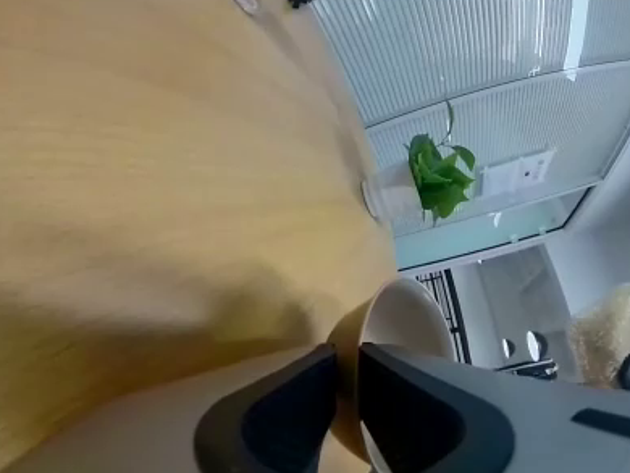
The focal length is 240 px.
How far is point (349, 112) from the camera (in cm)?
56.7
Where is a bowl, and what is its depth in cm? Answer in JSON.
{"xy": [404, 315], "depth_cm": 15.3}
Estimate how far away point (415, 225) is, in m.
1.85
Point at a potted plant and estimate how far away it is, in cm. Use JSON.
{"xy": [438, 178], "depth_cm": 38.5}
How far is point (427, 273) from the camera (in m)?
2.64
